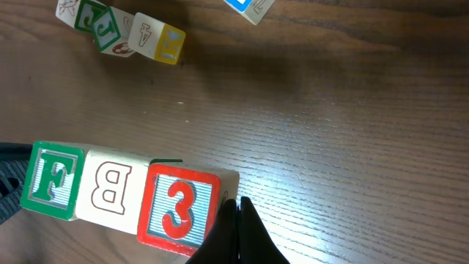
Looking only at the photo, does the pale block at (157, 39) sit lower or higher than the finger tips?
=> Higher
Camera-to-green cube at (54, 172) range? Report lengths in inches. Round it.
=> 4 inches
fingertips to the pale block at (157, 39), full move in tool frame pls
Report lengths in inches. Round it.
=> 2 inches to the left / 2 inches up / 5 inches forward
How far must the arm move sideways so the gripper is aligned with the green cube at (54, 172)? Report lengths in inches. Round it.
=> 3 inches to the left
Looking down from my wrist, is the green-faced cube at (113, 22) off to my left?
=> Yes
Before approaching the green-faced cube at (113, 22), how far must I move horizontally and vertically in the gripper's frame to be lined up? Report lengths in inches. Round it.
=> 4 inches to the left / 3 inches up
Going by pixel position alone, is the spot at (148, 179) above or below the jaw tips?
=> Above
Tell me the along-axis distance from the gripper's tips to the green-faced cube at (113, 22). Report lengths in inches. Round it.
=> 6 inches
